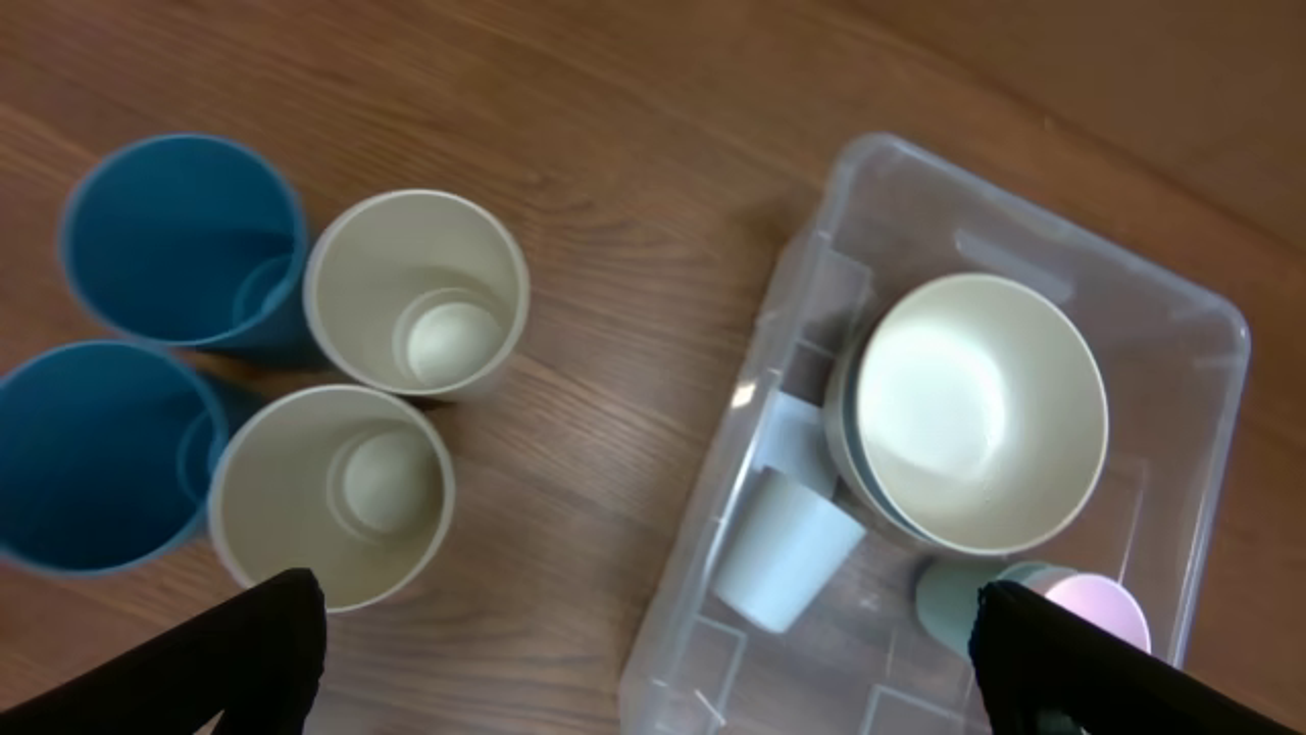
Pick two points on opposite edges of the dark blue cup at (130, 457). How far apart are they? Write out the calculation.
Real span ≈ 9.3 cm
Endpoints: (130, 346), (130, 564)
Apparent span = 564 - 346 = 218 px
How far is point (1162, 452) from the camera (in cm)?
40.7
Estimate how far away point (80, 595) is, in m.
0.390
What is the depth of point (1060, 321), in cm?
41.0
